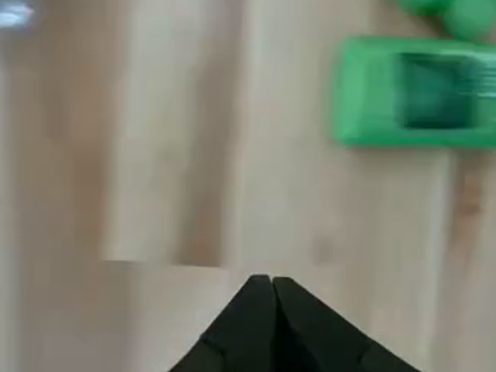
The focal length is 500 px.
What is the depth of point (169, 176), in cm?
18.3
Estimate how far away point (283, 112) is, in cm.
18.7
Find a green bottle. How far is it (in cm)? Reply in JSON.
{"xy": [426, 92], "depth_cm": 16.8}
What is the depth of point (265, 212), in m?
0.188
